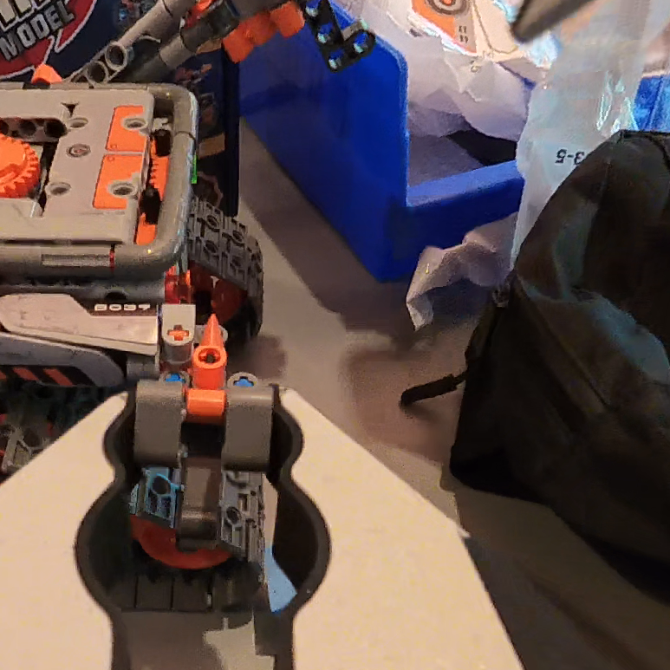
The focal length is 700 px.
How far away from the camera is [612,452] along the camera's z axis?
7.84 inches

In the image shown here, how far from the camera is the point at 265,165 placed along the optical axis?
413mm

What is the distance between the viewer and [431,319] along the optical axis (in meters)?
0.33

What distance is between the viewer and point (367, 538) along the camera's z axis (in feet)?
0.30

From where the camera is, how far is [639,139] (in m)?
0.29

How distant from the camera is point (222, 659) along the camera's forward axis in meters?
0.20
